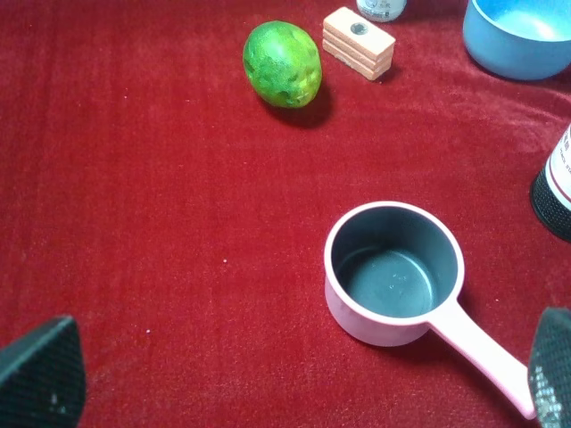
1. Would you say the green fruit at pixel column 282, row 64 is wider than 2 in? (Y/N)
Y
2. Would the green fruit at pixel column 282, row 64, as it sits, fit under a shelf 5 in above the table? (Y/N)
Y
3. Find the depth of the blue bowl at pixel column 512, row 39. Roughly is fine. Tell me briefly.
Estimated at 18 in.
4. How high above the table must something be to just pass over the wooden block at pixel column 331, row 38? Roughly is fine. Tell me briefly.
Its top is 1 in up.
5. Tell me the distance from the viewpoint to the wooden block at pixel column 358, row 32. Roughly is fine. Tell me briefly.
Looks like 19 in.
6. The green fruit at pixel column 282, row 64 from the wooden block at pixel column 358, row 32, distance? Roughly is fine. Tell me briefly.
approx 4 in
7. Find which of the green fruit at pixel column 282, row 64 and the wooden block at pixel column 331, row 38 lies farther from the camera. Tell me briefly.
The wooden block is further away.
